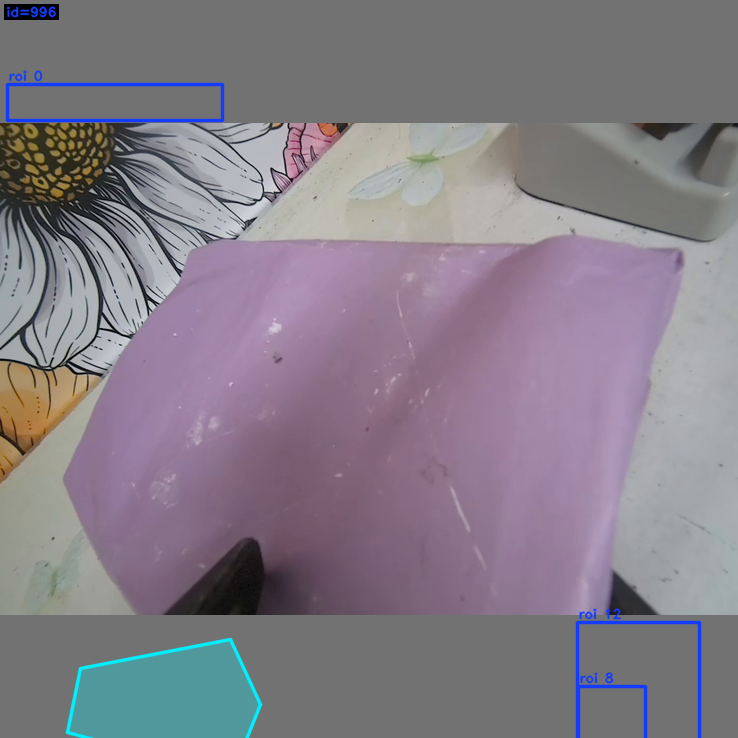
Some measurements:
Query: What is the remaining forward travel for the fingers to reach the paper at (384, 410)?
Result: 22 millimetres
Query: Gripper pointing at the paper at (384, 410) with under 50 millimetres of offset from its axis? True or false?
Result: true
